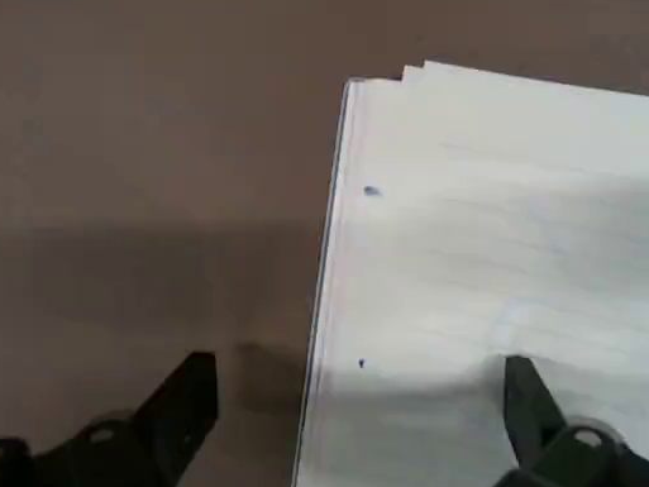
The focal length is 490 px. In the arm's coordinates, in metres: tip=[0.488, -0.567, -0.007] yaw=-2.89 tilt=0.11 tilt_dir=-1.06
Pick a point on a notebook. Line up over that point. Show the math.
Notebook: at (596, 233)
Going straight down, the gripper lands at: (363, 362)
Gap right in the image ≈ 0.069 m
Gap up in the image ≈ 0.042 m
Image right, in the arm's axes = (cos(yaw), sin(yaw)) = (cos(-2.89), sin(-2.89)) = (-0.969, -0.249)
Image up, in the arm's axes = (-sin(yaw), cos(yaw)) = (0.249, -0.969)
Move = gap right · image right + gap up · image up = 0.069 · (-0.969, -0.249) + 0.042 · (0.249, -0.969) = (-0.056, -0.058) m
New position = tip + move = (0.488, -0.567) + (-0.056, -0.058) = (0.432, -0.625) m
Length of the move = √((-0.056)² + (-0.058)²) = 0.081 m
Lined up to begin with (within 0.02 m)? 0.081 ≥ 0.02, so no
